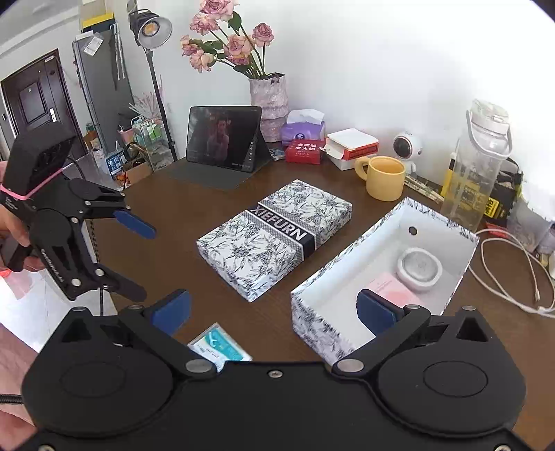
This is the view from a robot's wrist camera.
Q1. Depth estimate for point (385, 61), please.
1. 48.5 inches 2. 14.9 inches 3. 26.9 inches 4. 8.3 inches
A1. 2. 14.9 inches

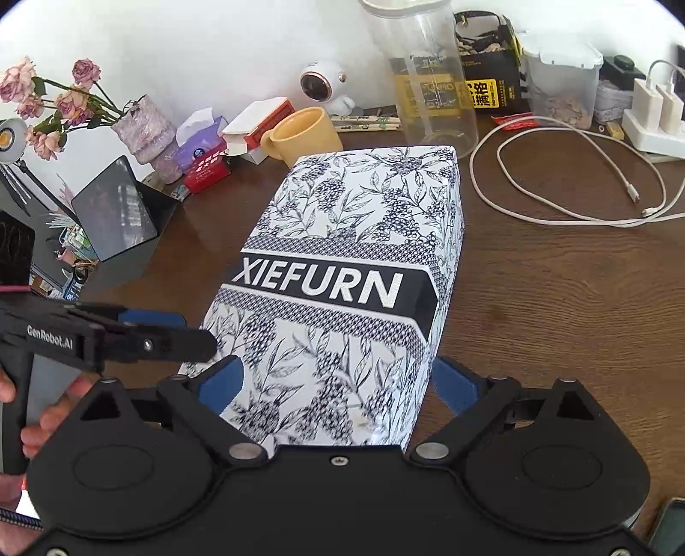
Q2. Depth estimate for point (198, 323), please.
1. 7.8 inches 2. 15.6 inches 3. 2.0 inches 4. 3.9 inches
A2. 2. 15.6 inches

